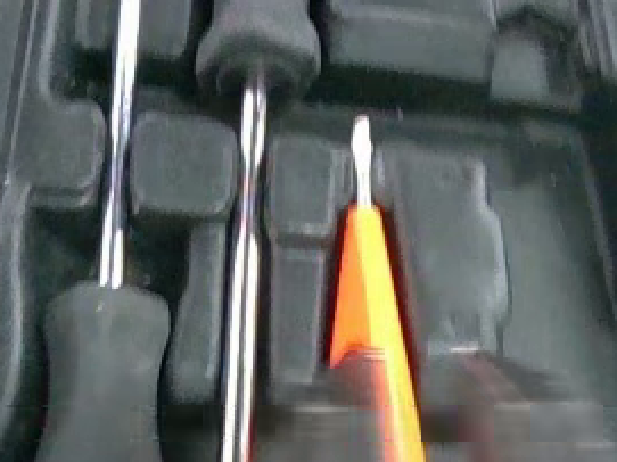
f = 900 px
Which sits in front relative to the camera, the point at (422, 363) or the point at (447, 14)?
The point at (422, 363)

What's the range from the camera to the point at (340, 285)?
15.2 centimeters

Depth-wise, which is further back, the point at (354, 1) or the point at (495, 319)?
The point at (354, 1)

